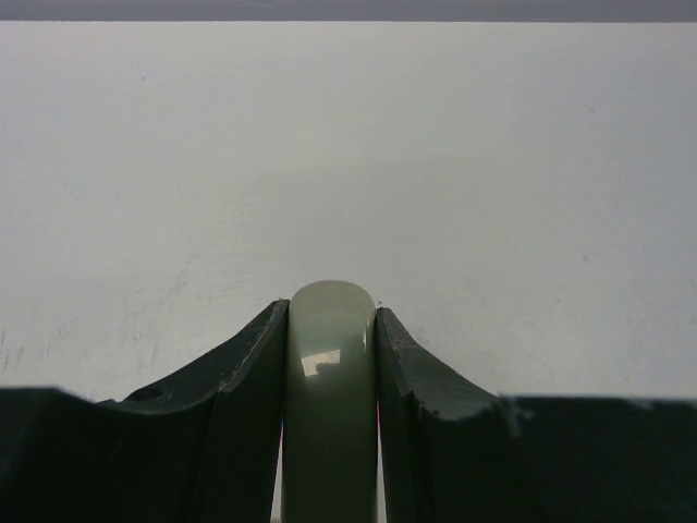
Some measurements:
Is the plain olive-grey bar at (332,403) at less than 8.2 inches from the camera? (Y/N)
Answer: Y.
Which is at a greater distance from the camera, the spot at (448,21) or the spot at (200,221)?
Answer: The spot at (448,21), it's more distant.
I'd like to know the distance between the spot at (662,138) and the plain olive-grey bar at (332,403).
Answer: About 14.6 inches, straight-line.
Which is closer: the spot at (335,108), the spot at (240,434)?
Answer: I'd say the spot at (240,434).
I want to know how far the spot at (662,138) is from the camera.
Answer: Somewhere near 13.5 inches.
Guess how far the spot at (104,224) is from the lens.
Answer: Roughly 10.9 inches from the viewpoint.
